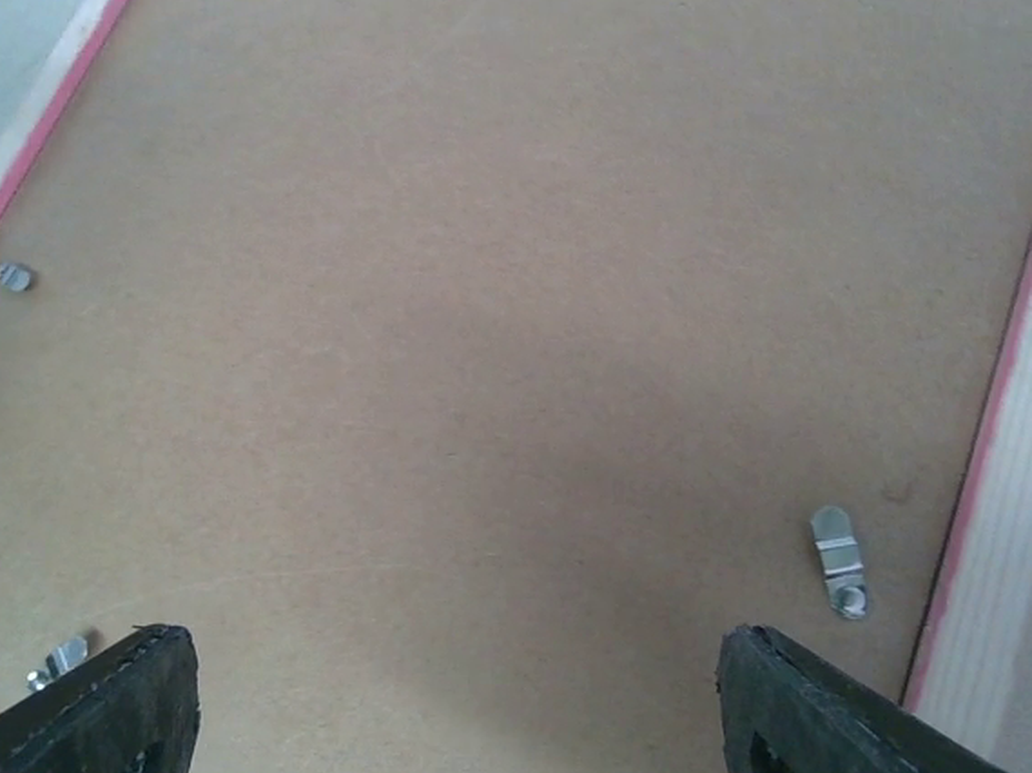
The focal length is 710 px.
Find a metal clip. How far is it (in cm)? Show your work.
Location: (833, 527)
Endpoints: (827, 506), (855, 619)
Span in pixels = sqrt((855 - 827)^2 + (619 - 506)^2) = 116 px
Actual span: about 2.5 cm
Distance = focal length * actual span / span in pixels = 710 * 2.5 / 116 = 15.3 cm
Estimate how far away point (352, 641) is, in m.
0.185
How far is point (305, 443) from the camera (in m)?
0.205
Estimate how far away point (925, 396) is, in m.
0.165
